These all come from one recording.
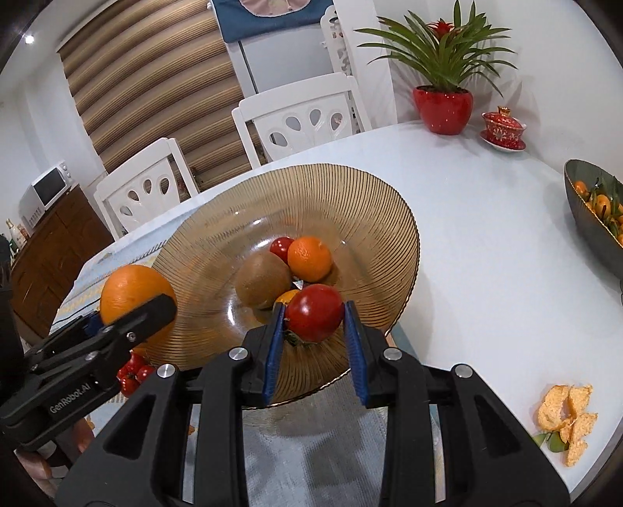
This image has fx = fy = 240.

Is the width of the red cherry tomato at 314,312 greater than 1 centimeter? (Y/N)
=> Y
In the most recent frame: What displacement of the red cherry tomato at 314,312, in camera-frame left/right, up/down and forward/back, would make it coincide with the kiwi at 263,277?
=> Left 4.5 centimeters; up 0.5 centimeters; forward 10.3 centimeters
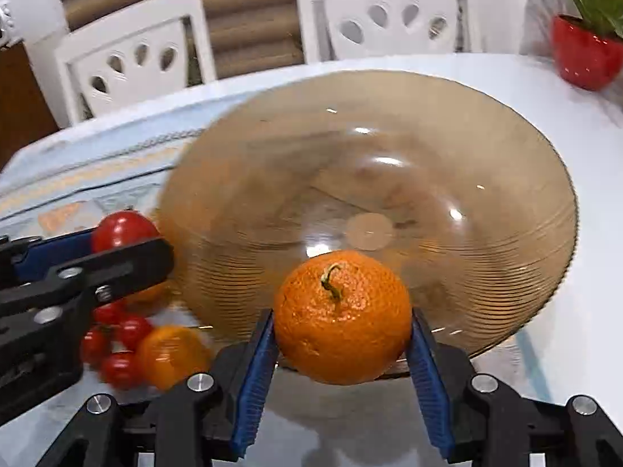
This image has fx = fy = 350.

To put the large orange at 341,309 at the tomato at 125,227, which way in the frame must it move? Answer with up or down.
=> Up
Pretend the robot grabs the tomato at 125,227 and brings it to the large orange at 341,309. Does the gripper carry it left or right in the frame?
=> Right
